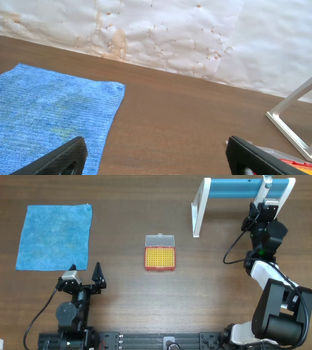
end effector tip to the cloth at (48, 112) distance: 11.6 in
